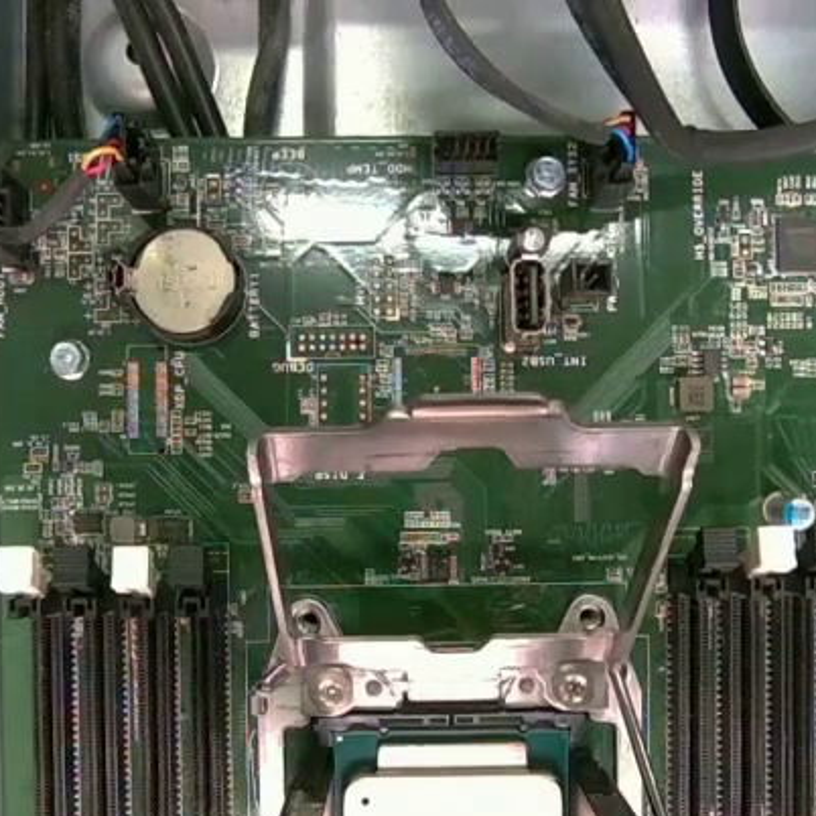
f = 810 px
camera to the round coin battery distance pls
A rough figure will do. 15 cm
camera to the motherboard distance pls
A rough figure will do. 16 cm
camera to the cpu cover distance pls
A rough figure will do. 11 cm
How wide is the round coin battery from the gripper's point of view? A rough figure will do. 2 cm
